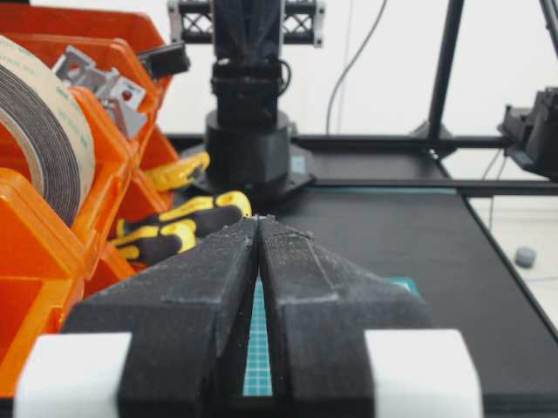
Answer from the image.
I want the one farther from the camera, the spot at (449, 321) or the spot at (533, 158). spot at (533, 158)
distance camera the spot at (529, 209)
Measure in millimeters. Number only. 2752
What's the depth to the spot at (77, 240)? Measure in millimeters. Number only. 235
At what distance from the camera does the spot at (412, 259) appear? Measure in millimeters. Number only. 687
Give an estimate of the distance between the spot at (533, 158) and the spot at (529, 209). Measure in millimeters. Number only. 2073
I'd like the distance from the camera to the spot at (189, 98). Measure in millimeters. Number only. 2116
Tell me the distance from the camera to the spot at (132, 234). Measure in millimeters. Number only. 397
